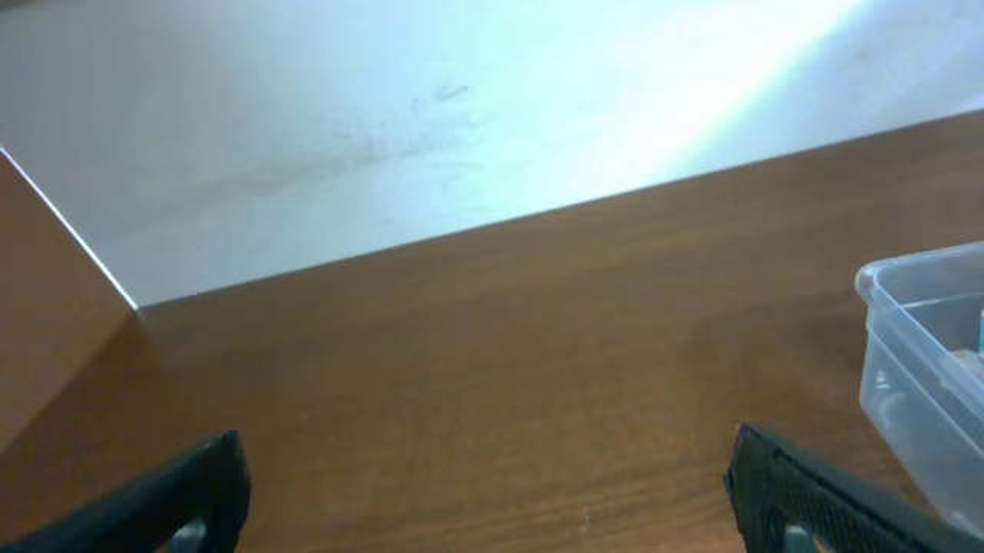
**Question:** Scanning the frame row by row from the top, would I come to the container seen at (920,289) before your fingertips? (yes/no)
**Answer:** Yes.

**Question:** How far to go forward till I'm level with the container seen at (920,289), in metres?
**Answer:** Measured along the approach axis, the fingertips are short of the container seen at (920,289) by 0.177 metres.

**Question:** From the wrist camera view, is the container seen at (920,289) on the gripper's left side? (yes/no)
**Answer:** no

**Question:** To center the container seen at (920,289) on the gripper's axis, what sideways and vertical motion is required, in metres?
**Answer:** In the gripper's frame, pointing the fingers straight at the container seen at (920,289) calls for a shift of 0.241 metres right and 0.056 metres down.

